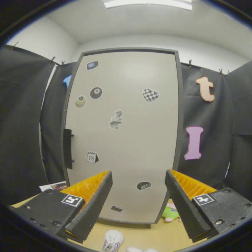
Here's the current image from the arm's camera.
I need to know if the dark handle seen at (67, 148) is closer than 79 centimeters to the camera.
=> Yes
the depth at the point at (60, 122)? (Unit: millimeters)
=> 1002 millimeters or so.
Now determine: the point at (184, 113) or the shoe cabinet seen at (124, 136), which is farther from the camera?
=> That would be the point at (184, 113).
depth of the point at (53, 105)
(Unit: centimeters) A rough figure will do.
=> 103 centimeters, roughly.
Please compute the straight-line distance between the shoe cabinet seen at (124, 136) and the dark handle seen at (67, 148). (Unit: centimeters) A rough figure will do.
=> Straight line: 22 centimeters.
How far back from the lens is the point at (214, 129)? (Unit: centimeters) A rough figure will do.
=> Around 81 centimeters.
